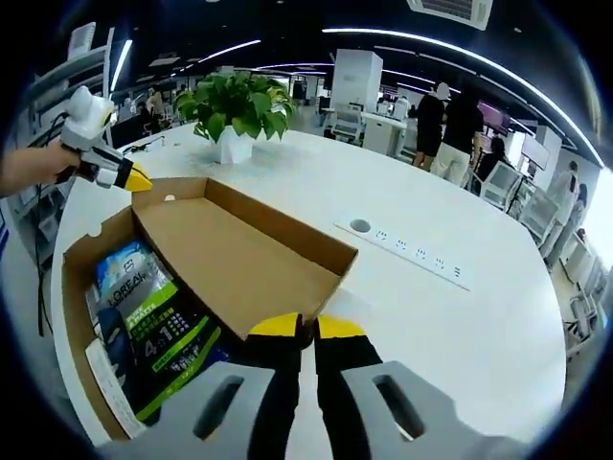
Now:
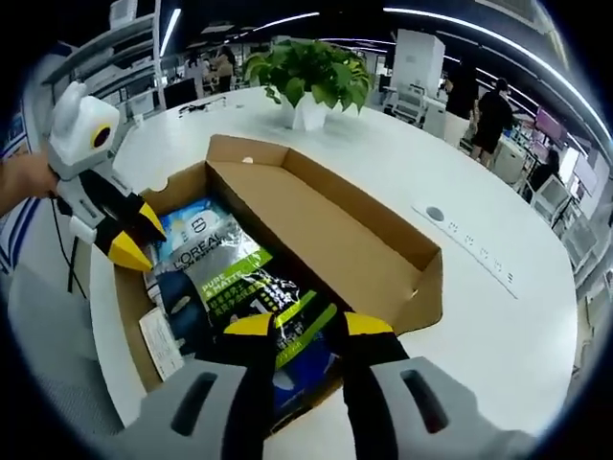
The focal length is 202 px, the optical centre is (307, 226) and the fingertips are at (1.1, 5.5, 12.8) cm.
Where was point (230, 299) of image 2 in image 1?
[146, 327]
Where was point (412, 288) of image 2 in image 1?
[325, 295]
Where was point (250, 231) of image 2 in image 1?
[165, 267]
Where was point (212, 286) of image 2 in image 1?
[133, 317]
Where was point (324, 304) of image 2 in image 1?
[213, 327]
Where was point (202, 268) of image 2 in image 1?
[129, 303]
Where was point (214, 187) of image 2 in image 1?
[139, 230]
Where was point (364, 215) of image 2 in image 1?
[279, 232]
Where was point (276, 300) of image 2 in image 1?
[178, 326]
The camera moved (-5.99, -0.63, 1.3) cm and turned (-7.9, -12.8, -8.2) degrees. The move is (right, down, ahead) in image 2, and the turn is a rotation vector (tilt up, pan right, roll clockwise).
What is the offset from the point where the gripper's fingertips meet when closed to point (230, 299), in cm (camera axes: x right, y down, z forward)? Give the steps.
In image 1: (146, 327)
Lens distortion: too large to triangulate
Depth by eye ≈ 14.3 cm
Right of the camera ≈ -6.0 cm
Down from the camera ≈ 5.7 cm
From the fingertips = (right, down, depth) − fingertips = (-6.0, 5.7, 14.3) − (1.1, 5.5, 12.8) = (-7.1, 0.2, 1.5) cm
Is that point where the fingertips would close? no
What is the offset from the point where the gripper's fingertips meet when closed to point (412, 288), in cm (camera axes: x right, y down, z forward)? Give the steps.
In image 1: (325, 295)
Lens distortion: too large to triangulate
Depth by eye ≈ 17.6 cm
Right of the camera ≈ 10.6 cm
Down from the camera ≈ 6.3 cm
From the fingertips = (right, down, depth) − fingertips = (10.6, 6.3, 17.6) − (1.1, 5.5, 12.8) = (9.5, 0.8, 4.8) cm
Is that point where the fingertips would close? no
